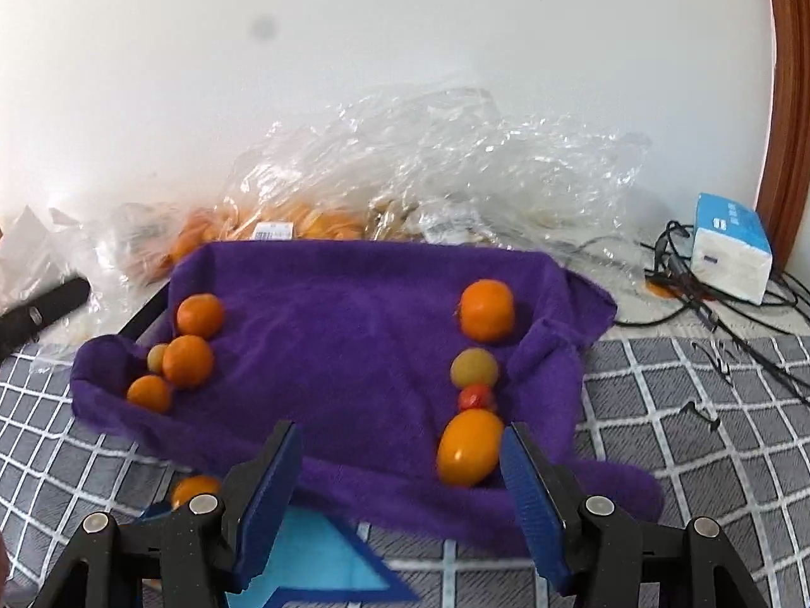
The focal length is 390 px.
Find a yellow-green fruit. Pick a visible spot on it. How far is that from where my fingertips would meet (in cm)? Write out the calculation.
Where the fingertips would meet: at (404, 435), depth ~ 12.9 cm
Yellow-green fruit: at (472, 367), depth ~ 21.8 cm
Forward = object depth - fingertip depth = 21.8 - 12.9 = 8.9 cm
Right of the fingertips ~ 4.0 cm
Down from the fingertips ~ -1.4 cm
Total distance = sqrt(forward**2 + right**2 + down**2) = sqrt(8.9**2 + 4.0**2 + (-1.4)**2) = 9.9 cm
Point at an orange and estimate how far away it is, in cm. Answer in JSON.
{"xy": [188, 361], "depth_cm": 23.8}
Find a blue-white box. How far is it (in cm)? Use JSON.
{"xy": [732, 256], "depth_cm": 26.0}
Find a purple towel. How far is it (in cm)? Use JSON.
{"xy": [338, 339], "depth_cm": 27.6}
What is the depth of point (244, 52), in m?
0.343
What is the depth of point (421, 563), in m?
0.157
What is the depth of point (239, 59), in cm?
34.9
